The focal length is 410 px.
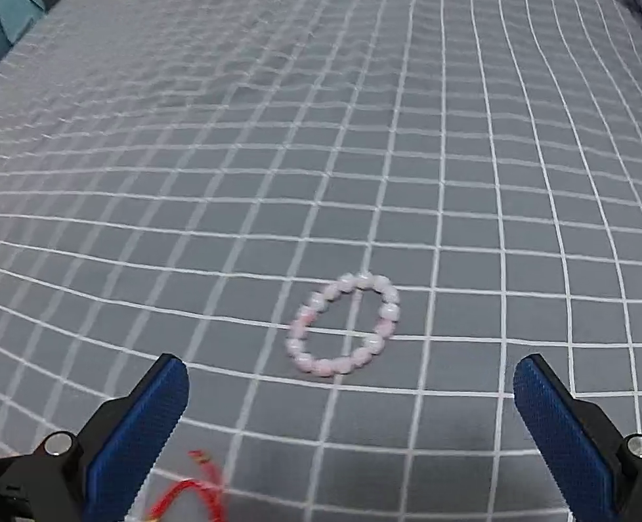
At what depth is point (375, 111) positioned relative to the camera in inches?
15.80

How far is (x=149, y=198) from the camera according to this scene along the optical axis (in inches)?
14.00

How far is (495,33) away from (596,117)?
21.8 centimetres

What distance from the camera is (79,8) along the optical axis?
2.432 feet

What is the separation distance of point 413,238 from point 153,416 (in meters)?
0.242

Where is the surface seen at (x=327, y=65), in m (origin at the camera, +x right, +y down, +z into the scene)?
(0.004, -0.244, 0.466)

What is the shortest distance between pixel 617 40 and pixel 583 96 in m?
0.242

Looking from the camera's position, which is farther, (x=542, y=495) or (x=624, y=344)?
(x=624, y=344)

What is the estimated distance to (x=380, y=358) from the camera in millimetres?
242

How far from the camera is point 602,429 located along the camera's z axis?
0.217 feet

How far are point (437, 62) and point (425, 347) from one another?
38.1 centimetres

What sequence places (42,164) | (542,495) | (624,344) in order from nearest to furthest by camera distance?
(542,495) → (624,344) → (42,164)

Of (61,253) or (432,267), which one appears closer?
(432,267)

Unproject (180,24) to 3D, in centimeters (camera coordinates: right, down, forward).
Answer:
(-26.3, -42.0, 61.0)

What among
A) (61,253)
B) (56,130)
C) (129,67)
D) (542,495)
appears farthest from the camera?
(129,67)

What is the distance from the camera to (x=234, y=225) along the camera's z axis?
322 millimetres

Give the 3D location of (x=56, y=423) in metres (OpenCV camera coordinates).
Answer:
(-0.192, 0.117, 0.228)

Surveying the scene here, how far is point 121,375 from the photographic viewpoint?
0.249 metres

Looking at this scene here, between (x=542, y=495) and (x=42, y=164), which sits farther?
(x=42, y=164)

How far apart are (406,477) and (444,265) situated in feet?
0.488

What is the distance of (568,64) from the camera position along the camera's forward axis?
436 millimetres

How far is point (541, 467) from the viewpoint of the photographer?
0.184 m

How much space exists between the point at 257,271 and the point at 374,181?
0.127 m
